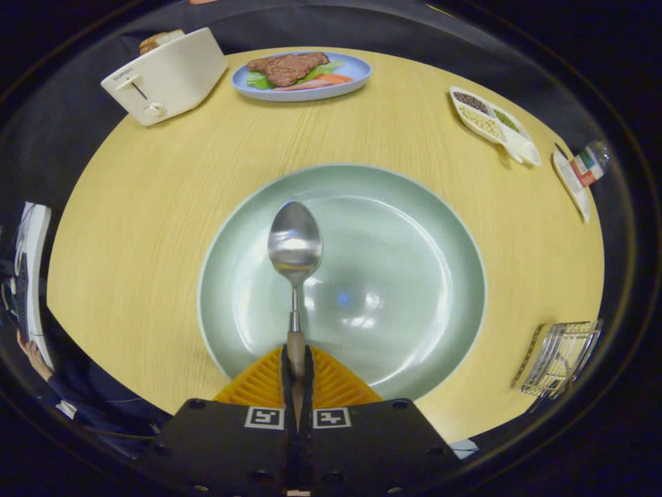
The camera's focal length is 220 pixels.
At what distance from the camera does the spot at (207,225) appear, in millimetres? 169 millimetres.
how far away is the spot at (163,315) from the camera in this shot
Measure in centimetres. 14.3 centimetres.
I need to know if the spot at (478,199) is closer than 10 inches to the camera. Yes.
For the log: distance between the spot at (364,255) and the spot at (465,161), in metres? 0.184 metres.
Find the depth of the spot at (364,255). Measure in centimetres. 16.2 centimetres.
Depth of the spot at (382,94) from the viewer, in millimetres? 231 millimetres.
